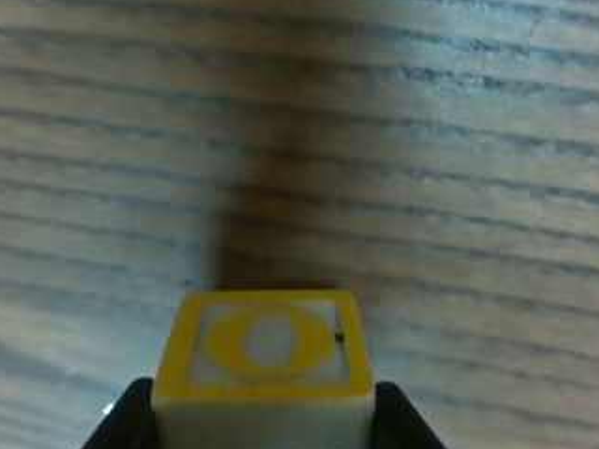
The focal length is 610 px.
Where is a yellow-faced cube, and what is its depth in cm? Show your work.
Pixel: (262, 390)
Edges: (156, 410), (371, 410)
Apparent size = 371 - 156 = 215 px
True size ≈ 2.8 cm
Distance from the camera = focal length * true size / apparent size = 610 * 2.8 / 215 = 7.9 cm
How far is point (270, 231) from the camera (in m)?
0.11
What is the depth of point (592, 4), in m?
0.10
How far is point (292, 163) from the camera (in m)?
0.11
